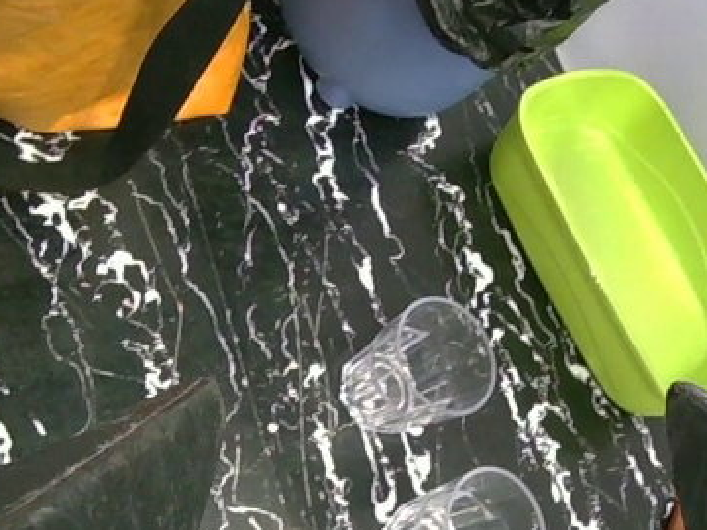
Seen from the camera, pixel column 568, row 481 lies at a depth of 64 centimeters.
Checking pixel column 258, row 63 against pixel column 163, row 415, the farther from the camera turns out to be pixel column 258, row 63.
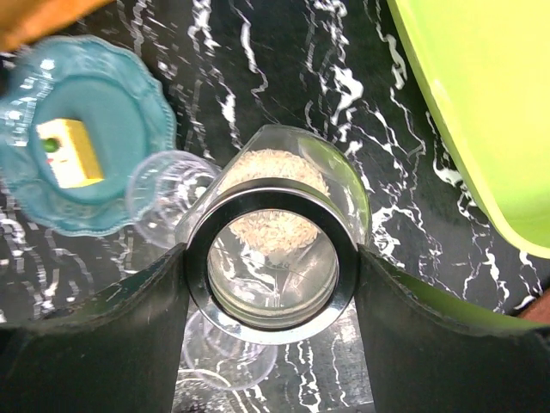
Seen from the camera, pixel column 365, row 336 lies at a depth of 13 centimeters.
